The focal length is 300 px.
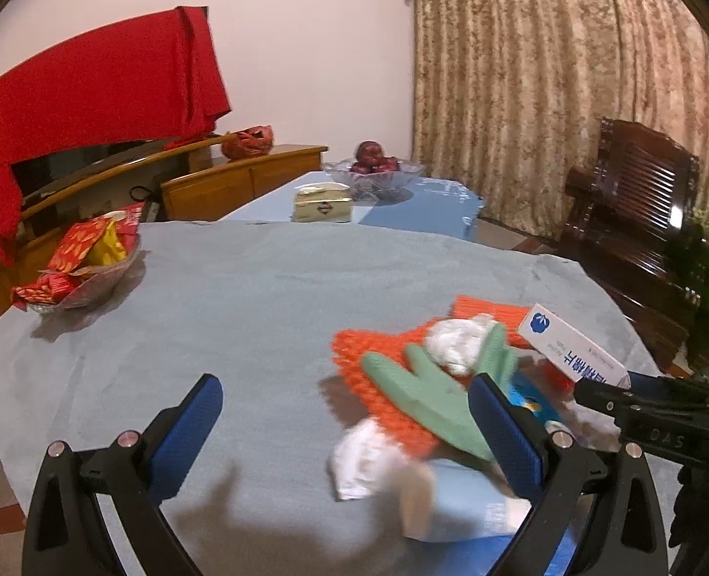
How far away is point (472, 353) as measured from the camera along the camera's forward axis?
0.705 feet

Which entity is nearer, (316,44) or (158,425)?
(158,425)

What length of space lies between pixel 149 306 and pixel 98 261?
6.32 inches

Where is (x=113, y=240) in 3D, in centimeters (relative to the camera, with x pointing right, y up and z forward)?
(-42.1, 8.7, 39.6)

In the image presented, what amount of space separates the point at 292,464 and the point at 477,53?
2.54 meters

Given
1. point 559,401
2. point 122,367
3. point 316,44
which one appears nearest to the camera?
point 559,401

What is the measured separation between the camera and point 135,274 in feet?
1.51

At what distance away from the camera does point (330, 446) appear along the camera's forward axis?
21.0cm

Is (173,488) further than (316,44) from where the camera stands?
No

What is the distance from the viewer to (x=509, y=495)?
0.406 ft

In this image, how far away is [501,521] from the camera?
0.11 meters

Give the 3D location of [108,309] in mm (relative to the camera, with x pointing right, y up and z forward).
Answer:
(-400, -32, 366)

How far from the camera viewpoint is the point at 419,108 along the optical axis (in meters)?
2.20

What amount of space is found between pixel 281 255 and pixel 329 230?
4.52 inches

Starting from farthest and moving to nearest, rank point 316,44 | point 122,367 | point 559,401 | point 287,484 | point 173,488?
point 316,44
point 122,367
point 559,401
point 287,484
point 173,488

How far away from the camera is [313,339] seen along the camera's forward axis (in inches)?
12.45

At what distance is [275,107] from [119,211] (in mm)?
1414

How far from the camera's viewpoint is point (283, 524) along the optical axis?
0.501 ft

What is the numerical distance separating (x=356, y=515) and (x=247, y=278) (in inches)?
13.99

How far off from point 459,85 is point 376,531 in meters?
2.55

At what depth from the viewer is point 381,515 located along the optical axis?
16.0cm

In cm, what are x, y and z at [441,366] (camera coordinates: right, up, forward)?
(7.0, -6.2, 22.6)

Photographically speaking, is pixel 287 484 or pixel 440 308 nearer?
pixel 287 484
